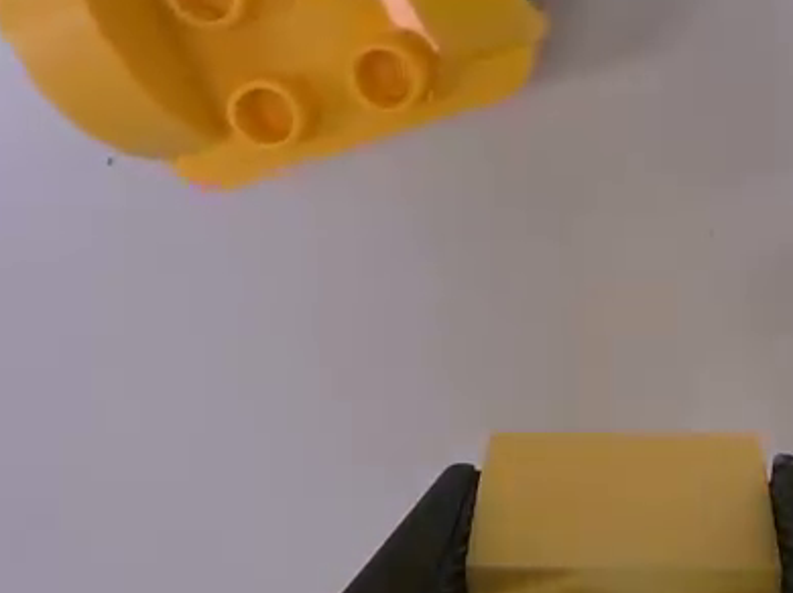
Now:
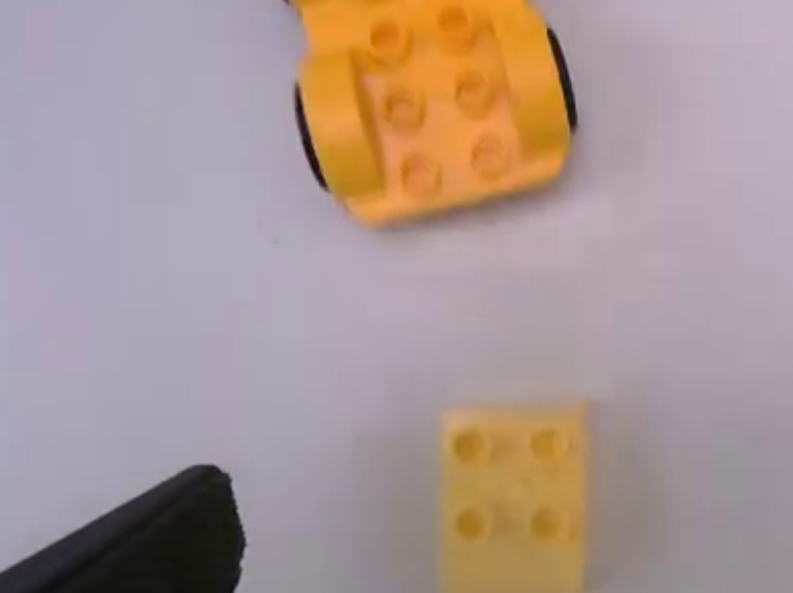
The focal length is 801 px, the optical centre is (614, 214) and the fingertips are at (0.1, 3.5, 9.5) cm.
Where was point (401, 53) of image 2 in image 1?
out of view
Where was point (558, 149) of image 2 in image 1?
[515, 47]
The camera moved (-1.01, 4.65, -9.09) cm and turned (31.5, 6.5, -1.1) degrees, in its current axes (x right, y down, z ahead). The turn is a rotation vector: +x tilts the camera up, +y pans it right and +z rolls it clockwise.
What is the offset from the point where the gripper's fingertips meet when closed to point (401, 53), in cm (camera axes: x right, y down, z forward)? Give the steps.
Match in image 1: out of view, so can't triangulate
Estimated depth ≈ 17.8 cm
Right of the camera = (x − centre x) × depth ÷ focal length = (401 − 614) × 17.8 ÷ 801 = -4.7 cm
Down from the camera = (y − centre y) × depth ÷ focal length = (53 − 214) × 17.8 ÷ 801 = -3.6 cm
From the fingertips = (right, down, depth) − fingertips = (-4.7, -3.6, 17.8) − (0.1, 3.5, 9.5) = (-4.8, -7.1, 8.3) cm
If I closed now, would that point be between the fingertips? no
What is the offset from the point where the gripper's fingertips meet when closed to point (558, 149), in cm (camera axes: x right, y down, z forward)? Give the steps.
Match in image 1: (515, 47)
Lens distortion: small
Corrected for the turn = (515, 47) rotated by (-31.5, -6.5, 1.1) degrees = (412, 500)
Parallax in y = 500 − 149 = 351 px
Pixels from centre = 500 − 214 = 286 px
Depth = (focal length × move down − pixels from centre × move ahead) ÷ parallax = (801 × 4.65 − 286 × (-9.09)) ÷ 351 = (3724.65 − (-2599.74)) ÷ 351 = 6324.39 ÷ 351 = 18.0 cm
Right of the camera = (x − centre x) × depth ÷ focal length = (558 − 614) × 18.0 ÷ 801 = -1.3 cm
Down from the camera = (y − centre y) × depth ÷ focal length = (149 − 214) × 18.0 ÷ 801 = -1.5 cm
From the fingertips = (right, down, depth) − fingertips = (-1.3, -1.5, 18.0) − (0.1, 3.5, 9.5) = (-1.4, -5.0, 8.5) cm
If I closed now, would that point be between the fingertips? no
